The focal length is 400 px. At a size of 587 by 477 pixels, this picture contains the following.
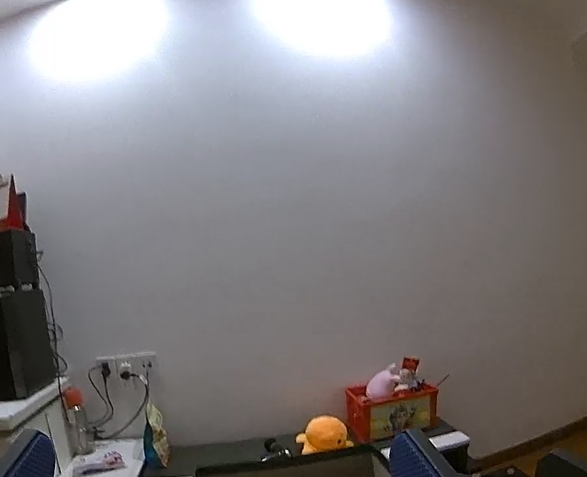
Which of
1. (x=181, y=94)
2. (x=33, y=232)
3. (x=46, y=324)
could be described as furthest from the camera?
(x=181, y=94)

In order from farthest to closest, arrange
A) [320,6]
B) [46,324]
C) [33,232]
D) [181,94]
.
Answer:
[320,6], [181,94], [33,232], [46,324]

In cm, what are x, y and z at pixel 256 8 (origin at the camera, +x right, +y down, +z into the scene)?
(-12.0, -110.3, 170.1)

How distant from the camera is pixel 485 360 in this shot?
5.533ft

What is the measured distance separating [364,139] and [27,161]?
1.43m

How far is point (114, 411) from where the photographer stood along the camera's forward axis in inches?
52.97

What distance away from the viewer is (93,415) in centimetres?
132.5

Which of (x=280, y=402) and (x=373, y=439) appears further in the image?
(x=280, y=402)

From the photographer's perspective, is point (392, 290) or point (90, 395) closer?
point (90, 395)

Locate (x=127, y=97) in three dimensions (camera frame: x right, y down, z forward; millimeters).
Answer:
(-662, -623, 1535)

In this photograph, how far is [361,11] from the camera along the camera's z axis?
180.3cm

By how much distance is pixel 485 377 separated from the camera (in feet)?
5.50

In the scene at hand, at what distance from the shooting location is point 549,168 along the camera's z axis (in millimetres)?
1912

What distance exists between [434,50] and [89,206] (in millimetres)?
1803

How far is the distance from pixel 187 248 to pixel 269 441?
2.587 ft

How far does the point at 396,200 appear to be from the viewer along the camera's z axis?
1684mm

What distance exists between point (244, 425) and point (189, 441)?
0.751 ft

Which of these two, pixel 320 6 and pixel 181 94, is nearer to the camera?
pixel 181 94

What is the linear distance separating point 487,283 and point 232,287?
1.17 meters

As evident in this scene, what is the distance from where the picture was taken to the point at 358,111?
1710 millimetres

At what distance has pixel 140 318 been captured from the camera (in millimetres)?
1428

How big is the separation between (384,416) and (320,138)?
1.11 metres

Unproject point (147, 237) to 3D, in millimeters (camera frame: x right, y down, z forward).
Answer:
(-553, -14, 1472)
